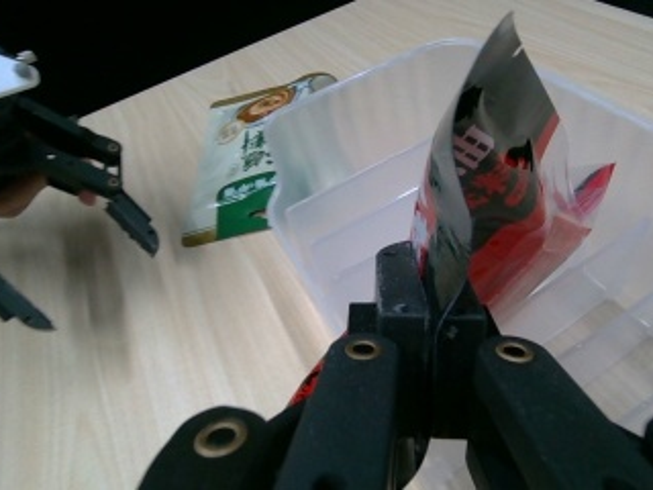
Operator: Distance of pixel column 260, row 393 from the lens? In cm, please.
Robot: 23.4 cm.
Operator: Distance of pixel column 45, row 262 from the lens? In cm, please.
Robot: 34.8 cm.
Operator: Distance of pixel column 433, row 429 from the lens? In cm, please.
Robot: 7.7 cm.
